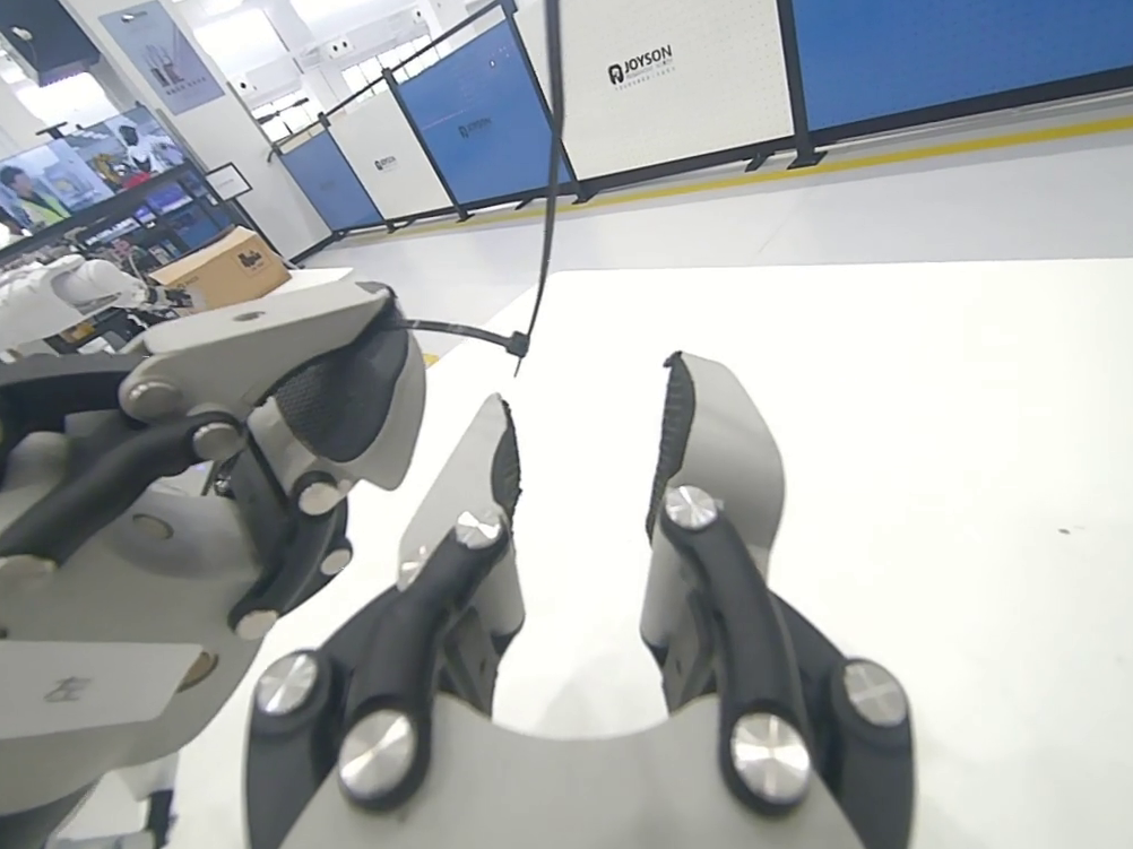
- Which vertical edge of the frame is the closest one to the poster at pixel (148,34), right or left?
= left
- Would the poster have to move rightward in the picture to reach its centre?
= yes
